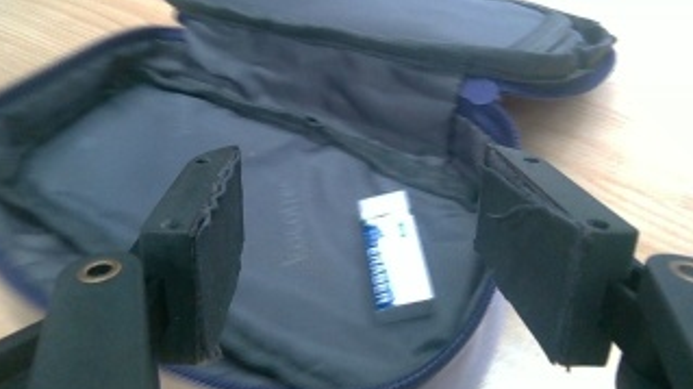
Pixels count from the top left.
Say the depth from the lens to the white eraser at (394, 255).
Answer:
155 mm
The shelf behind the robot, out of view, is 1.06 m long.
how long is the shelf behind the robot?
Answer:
1.06 m
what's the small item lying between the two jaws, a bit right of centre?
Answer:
A white and blue eraser.
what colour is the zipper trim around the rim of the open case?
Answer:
The zipper trim is blue-purple.
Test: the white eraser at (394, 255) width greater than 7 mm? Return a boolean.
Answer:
true
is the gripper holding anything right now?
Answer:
No, the jaws are open and not holding anything.
